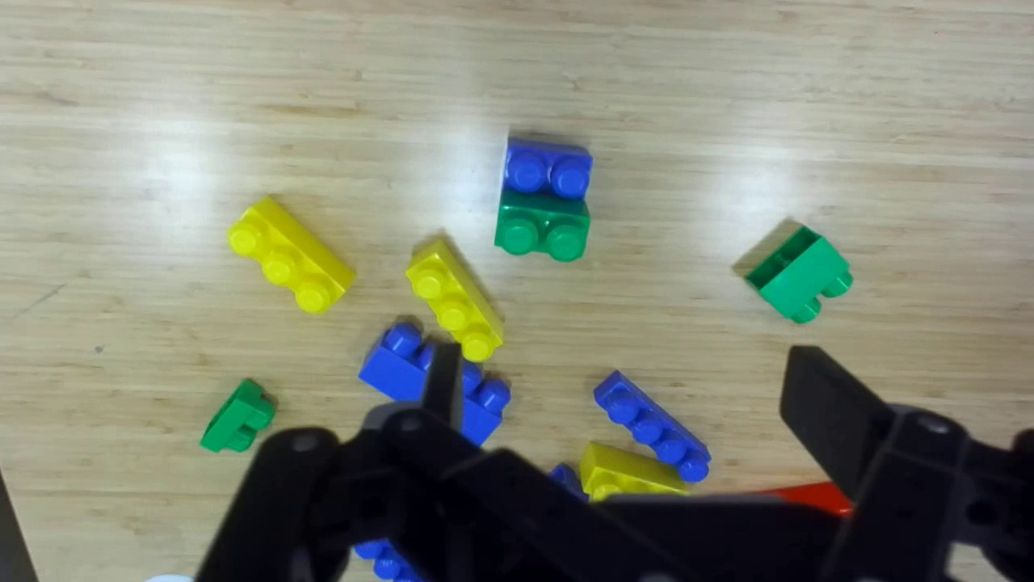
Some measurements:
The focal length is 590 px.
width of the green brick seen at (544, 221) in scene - 0.041 m.
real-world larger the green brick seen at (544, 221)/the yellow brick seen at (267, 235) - The yellow brick.
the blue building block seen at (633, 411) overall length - 0.126 m.
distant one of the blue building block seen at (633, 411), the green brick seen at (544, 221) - The blue building block.
